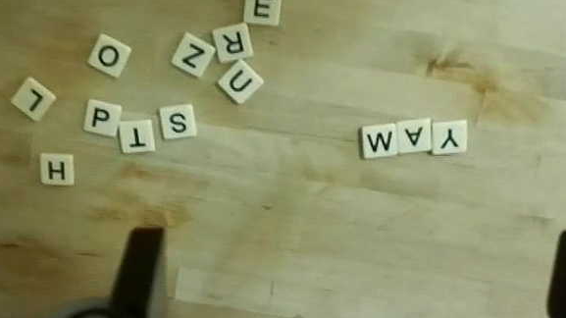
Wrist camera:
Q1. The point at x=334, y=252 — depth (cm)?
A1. 43.4 cm

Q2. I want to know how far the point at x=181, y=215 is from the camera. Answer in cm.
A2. 42.2 cm

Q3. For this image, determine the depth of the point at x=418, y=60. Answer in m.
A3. 0.396 m

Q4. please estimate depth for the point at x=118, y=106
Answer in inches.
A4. 15.6 in

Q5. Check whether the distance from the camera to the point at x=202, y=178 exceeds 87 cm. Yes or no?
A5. No

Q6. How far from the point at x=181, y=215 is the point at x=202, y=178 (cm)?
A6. 2.7 cm

